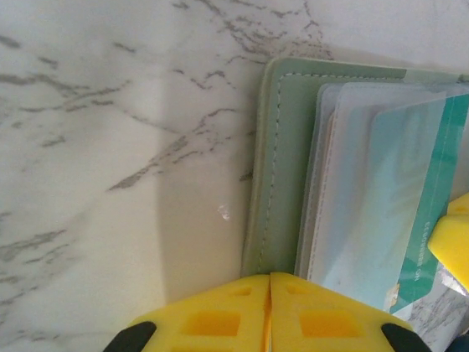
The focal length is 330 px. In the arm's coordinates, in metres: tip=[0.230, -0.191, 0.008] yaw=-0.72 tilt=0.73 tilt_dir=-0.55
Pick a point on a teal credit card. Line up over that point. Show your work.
Teal credit card: at (419, 268)
Where the gripper would land: (265, 287)
Gap right in the image ≈ 0.070 m
Gap up in the image ≈ -0.019 m, after correcting for the viewing angle (in raw pixels, the point is above the landing spot)
Image right, in the arm's axes = (cos(yaw), sin(yaw)) = (cos(-0.72), sin(-0.72)) = (0.752, -0.659)
Image up, in the arm's axes = (-sin(yaw), cos(yaw)) = (0.659, 0.752)
Move = gap right * image right + gap up * image up = 0.070 * (0.752, -0.659) + (-0.019) * (0.659, 0.752) = (0.040, -0.060) m
Target = tip + move = (0.230, -0.191) + (0.040, -0.060) = (0.270, -0.251) m
Distance to move = sqrt(0.040^2 + (-0.060)^2) = 0.072 m
Lined up before moving (within 0.02 m)? 0.072 >= 0.02, so no
